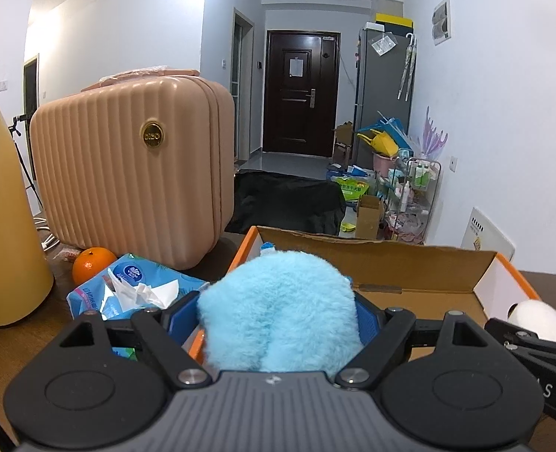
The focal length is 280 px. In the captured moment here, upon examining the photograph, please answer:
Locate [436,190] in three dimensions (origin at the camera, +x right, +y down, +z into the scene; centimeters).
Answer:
(109.4, -24.9, 168.5)

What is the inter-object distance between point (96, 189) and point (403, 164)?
193.0 centimetres

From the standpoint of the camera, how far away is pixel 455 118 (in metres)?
1.382

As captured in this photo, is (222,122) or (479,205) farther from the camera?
(479,205)

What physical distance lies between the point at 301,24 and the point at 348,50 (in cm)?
87.2

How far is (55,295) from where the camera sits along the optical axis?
267 millimetres

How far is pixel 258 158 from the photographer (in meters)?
4.341

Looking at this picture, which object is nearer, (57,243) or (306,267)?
(306,267)

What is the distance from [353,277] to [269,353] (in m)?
0.241

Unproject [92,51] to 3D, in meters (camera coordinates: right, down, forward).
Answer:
(-2.114, -2.005, 2.158)

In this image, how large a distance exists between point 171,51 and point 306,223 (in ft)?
7.260

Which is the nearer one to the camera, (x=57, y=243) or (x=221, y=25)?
(x=57, y=243)

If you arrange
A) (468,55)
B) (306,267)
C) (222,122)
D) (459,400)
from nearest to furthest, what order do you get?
(459,400) → (306,267) → (222,122) → (468,55)

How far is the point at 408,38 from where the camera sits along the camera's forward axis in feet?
6.755

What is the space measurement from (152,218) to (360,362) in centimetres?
28.7

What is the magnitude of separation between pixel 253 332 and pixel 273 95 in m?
4.662

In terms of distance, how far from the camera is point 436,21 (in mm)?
1396

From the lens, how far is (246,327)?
116mm

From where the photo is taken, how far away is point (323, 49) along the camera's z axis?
372.8 cm

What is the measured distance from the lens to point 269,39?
12.472 feet

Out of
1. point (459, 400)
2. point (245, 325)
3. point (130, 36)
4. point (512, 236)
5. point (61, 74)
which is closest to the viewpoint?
point (459, 400)

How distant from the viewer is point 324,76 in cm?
393.2

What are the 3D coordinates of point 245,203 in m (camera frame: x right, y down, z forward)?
(-0.138, -0.097, 1.168)
